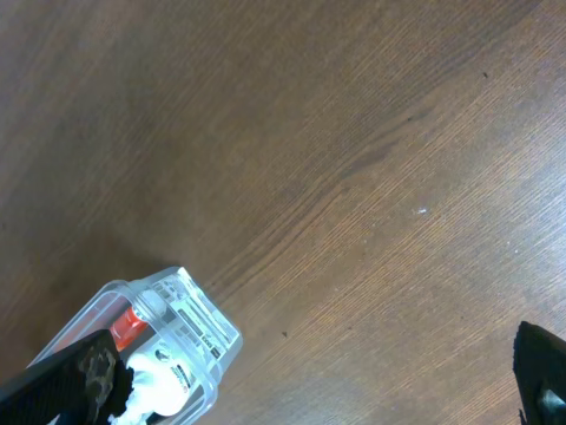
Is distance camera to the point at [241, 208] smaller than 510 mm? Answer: yes
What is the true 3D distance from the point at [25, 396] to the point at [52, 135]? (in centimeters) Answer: approximately 43.9 cm
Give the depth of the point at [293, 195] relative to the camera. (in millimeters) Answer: approximately 369 mm
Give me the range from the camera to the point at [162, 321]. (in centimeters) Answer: approximately 32.3 cm
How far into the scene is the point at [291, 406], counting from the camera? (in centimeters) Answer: approximately 40.4 cm
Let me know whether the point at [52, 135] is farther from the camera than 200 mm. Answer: yes
